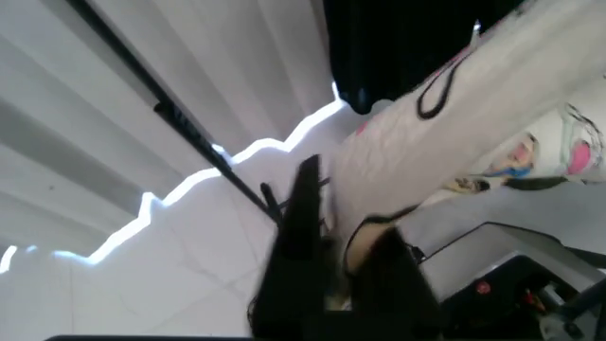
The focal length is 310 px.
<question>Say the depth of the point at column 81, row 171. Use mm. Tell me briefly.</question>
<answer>The point at column 81, row 171 sits about 1022 mm away.</answer>
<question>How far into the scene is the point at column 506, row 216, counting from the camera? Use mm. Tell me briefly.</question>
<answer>It's 1012 mm away.</answer>
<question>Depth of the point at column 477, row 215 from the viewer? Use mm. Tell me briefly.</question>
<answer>1048 mm.</answer>
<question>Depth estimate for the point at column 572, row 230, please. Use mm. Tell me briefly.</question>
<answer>Somewhere near 956 mm.</answer>
